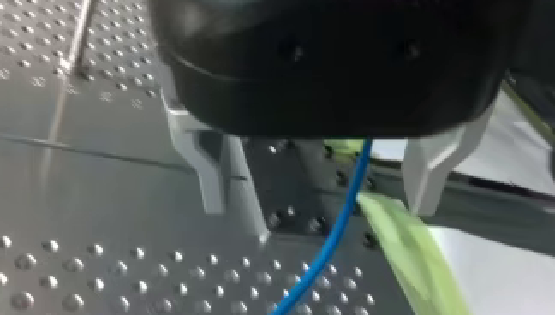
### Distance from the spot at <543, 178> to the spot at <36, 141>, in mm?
I'd say 550 mm.

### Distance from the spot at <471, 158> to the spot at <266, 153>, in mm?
I'd say 287 mm.

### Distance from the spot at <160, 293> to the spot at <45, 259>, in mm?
I'd say 54 mm.

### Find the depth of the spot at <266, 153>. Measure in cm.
The spot at <266, 153> sits about 36.9 cm away.

